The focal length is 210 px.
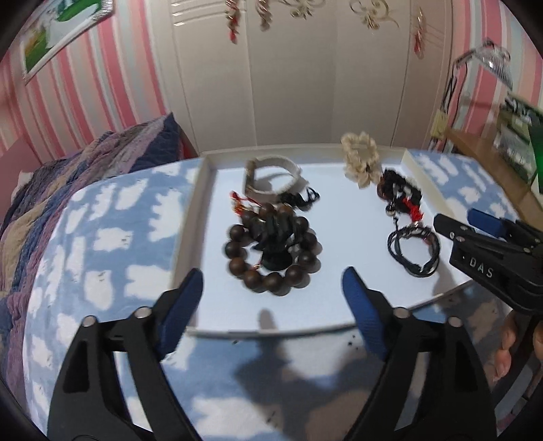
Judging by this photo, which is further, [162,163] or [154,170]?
[162,163]

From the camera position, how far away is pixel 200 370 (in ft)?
0.453

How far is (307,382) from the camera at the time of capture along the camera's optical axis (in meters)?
0.131

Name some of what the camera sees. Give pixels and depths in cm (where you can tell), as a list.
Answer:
- white tray (204, 190): 26.9 cm
- wooden bead bracelet (272, 258)

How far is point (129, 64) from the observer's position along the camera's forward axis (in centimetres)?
96.7

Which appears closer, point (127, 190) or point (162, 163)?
point (127, 190)

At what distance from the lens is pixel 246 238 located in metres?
0.215

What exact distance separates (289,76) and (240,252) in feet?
2.959

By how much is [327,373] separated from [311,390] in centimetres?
2.0

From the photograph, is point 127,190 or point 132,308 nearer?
point 132,308

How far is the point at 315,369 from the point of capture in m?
0.139

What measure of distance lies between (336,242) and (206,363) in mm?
179

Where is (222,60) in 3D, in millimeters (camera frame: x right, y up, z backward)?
(-212, 677, -705)

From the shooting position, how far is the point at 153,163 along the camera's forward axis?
73.1 centimetres

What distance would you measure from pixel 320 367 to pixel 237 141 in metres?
1.049

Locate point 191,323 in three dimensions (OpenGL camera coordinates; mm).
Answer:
(-74, -99, -166)

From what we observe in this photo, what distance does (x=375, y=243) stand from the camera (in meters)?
0.218

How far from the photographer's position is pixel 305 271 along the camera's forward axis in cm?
20.1
